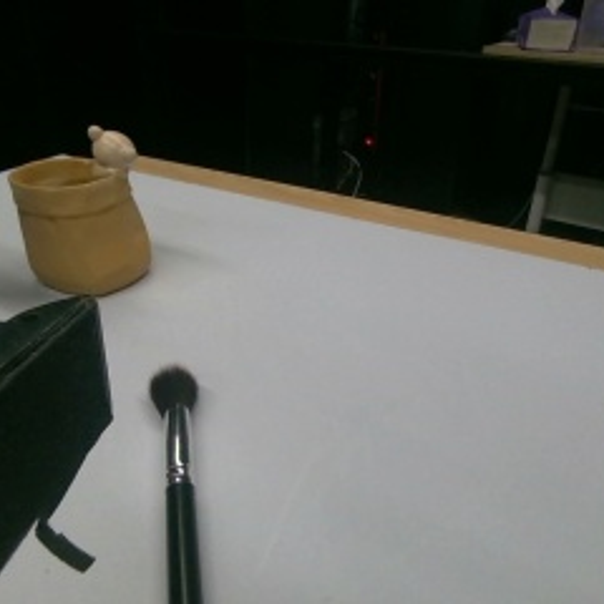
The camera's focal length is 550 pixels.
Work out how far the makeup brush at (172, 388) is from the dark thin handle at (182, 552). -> 8.9 cm
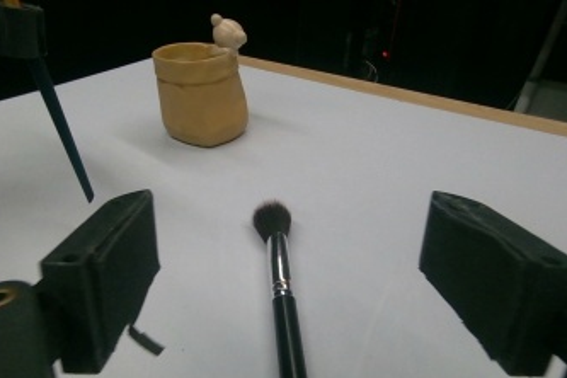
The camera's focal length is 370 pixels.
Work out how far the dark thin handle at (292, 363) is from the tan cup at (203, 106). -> 23.4 cm
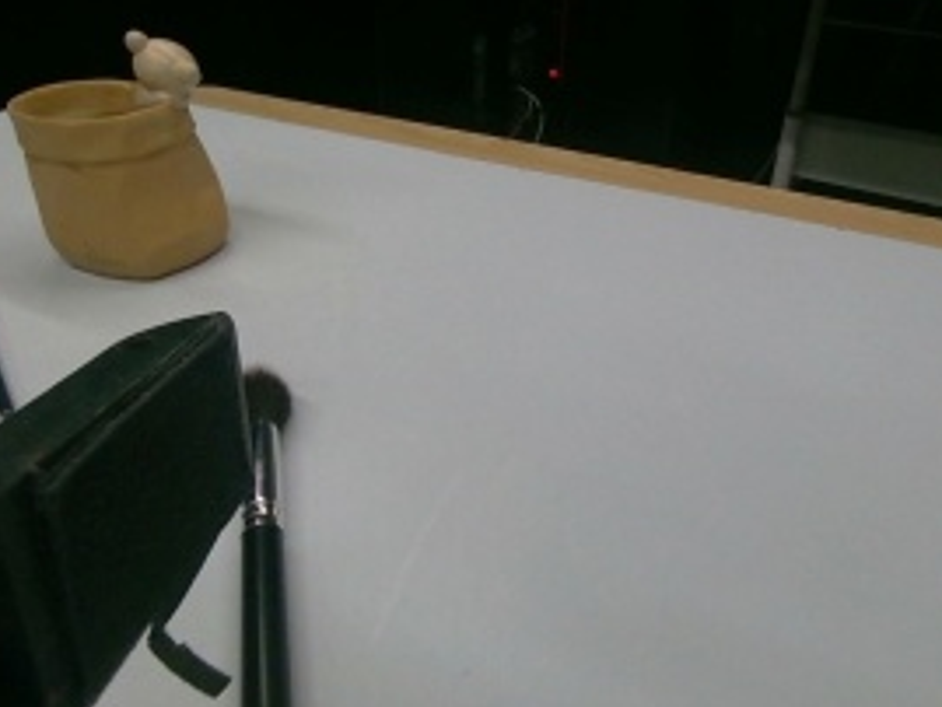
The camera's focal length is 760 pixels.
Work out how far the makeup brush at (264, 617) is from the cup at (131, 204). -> 22.9 cm
